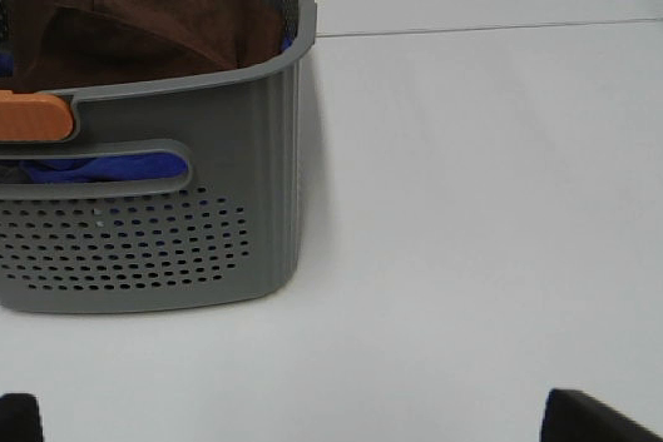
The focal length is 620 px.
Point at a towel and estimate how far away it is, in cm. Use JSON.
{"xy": [133, 30], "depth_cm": 45.4}
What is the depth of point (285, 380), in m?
0.408
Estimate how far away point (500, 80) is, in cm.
62.4
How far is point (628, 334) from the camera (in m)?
0.422
